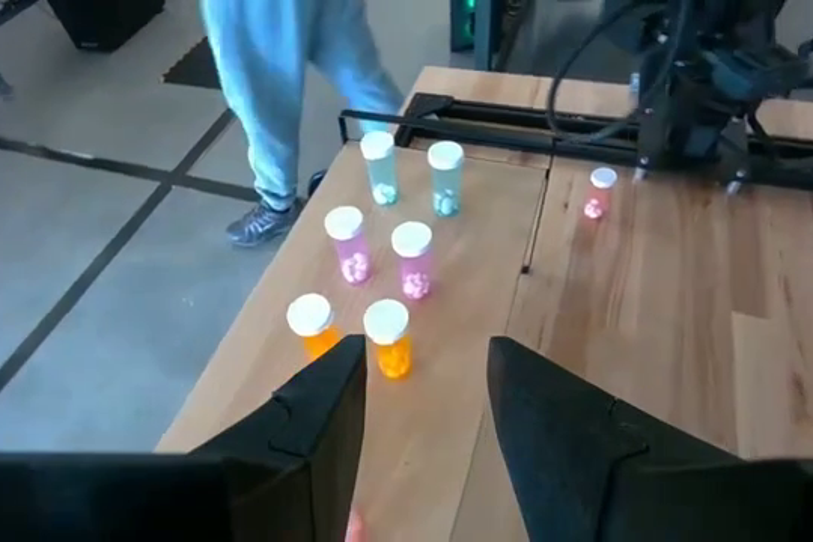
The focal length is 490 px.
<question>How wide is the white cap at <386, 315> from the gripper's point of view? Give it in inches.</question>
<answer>I'd put it at 1 inch.</answer>
